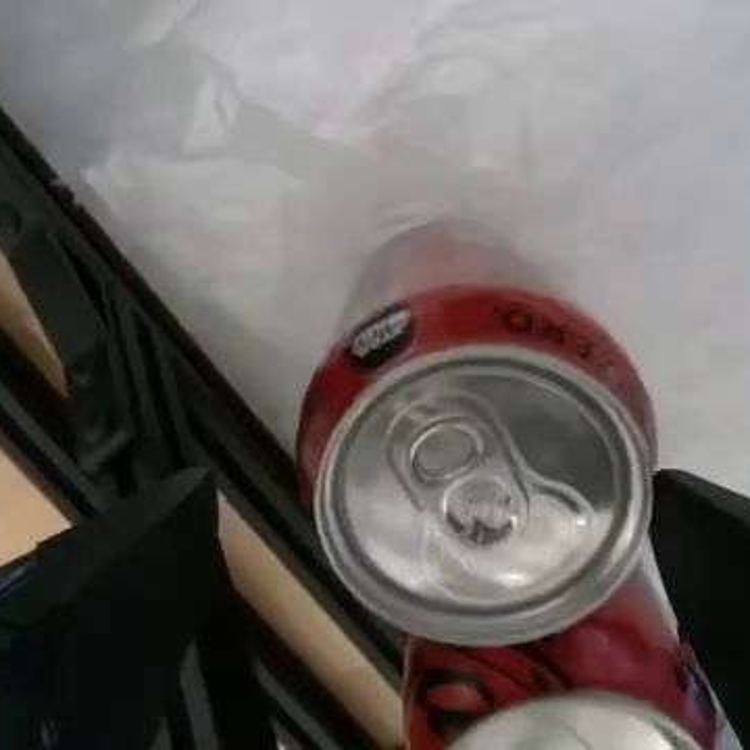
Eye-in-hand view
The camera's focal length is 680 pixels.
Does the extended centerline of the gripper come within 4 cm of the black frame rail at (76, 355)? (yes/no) No
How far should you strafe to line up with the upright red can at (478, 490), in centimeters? From here, 1.3 cm right.
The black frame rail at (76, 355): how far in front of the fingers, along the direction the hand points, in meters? 0.091 m ahead.
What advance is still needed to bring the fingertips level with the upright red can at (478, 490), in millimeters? About 10 mm.
